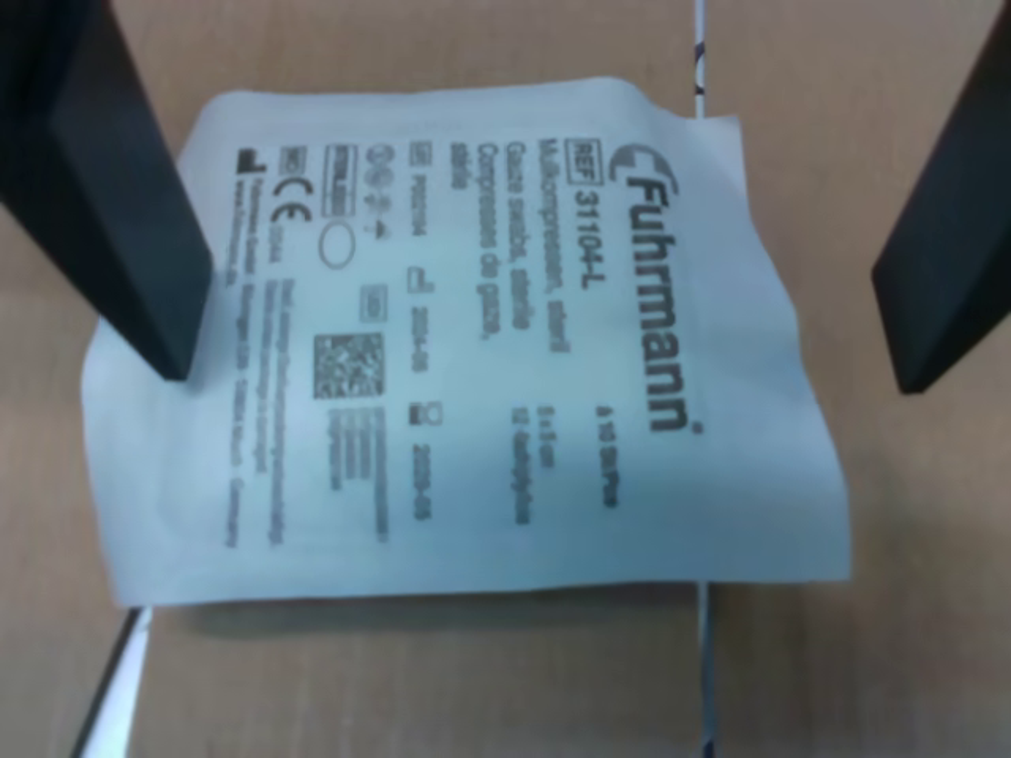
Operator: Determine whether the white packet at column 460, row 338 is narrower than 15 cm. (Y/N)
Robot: Y
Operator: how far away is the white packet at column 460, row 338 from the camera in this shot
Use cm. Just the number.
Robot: 11.7
